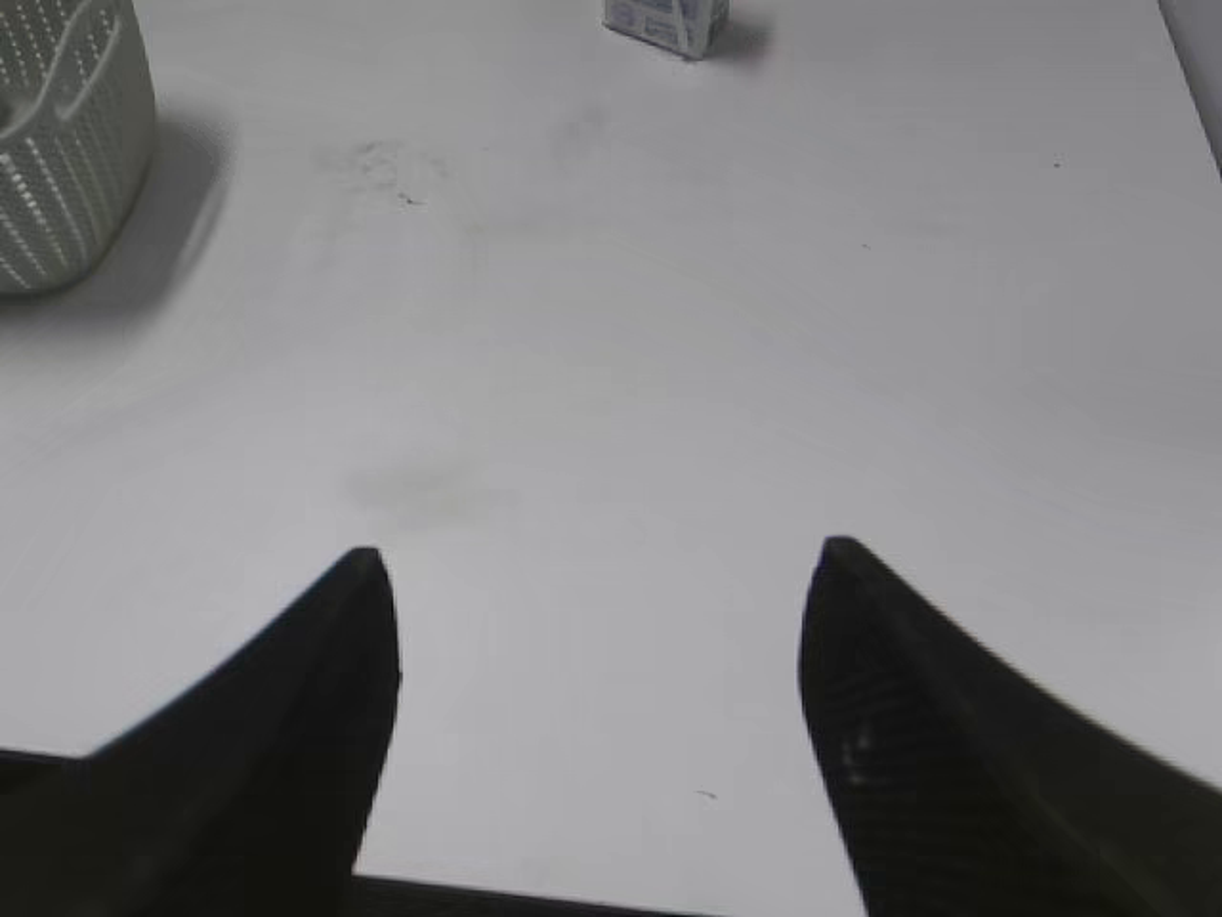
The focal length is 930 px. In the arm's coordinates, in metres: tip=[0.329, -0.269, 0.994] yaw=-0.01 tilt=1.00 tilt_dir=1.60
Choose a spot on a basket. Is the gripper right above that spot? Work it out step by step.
Basket: pixel (79, 113)
Spot straight below the gripper: (643, 862)
Error right in the image ≈ -0.205 m
Error up in the image ≈ 0.257 m
Image right, in the arm's axes = (cos(yaw), sin(yaw)) = (cos(-0.01), sin(-0.01)) = (1.000, -0.010)
Image up, in the arm's axes = (-sin(yaw), cos(yaw)) = (0.010, 1.000)
Move = error right × image right + error up × image up = -0.205 × (1.000, -0.010) + 0.257 × (0.010, 1.000) = (-0.202, 0.259) m
Goal = tip + move = (0.329, -0.269) + (-0.202, 0.259) = (0.127, -0.010) m
Length of the move = √((-0.202)² + 0.259²) = 0.328 m
Lined up (within 0.02 m)? 0.328 ≥ 0.02, so no
